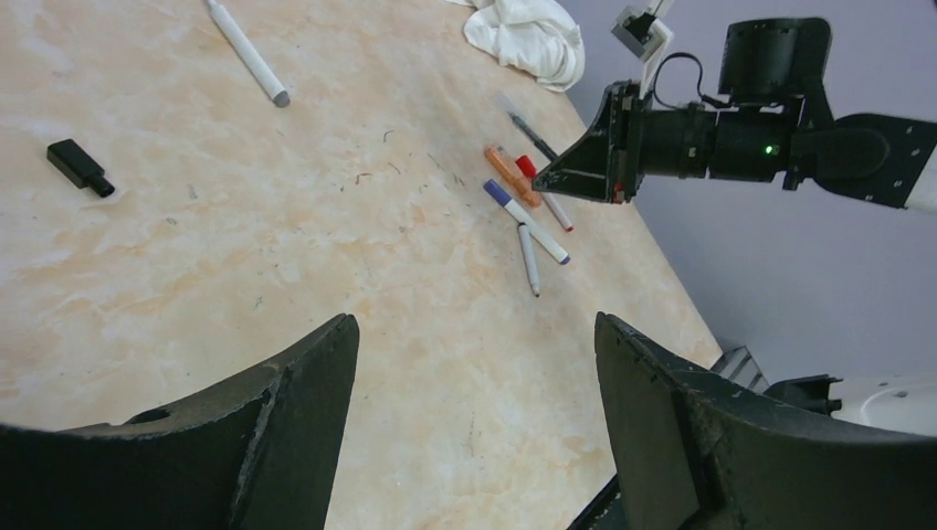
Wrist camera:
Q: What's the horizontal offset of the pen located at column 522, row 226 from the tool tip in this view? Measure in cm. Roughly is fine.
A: That's 5cm to the right.
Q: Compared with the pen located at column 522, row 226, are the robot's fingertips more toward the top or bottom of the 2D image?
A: The robot's fingertips are closer to the bottom edge than the pen located at column 522, row 226.
